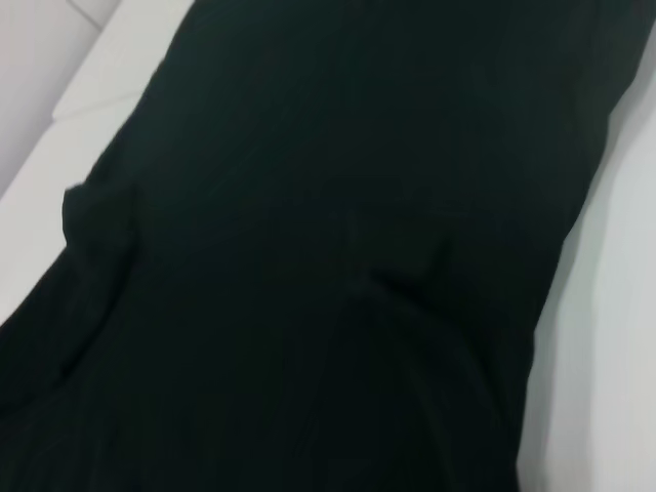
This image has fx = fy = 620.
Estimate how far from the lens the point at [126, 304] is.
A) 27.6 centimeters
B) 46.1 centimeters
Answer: B
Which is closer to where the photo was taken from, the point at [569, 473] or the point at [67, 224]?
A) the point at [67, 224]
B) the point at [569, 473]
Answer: B
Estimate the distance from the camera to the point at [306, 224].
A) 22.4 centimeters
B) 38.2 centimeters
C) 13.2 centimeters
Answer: B
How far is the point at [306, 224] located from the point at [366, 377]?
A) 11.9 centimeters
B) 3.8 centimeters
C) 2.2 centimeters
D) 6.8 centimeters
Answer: A
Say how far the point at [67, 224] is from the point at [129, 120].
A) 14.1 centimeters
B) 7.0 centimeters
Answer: A
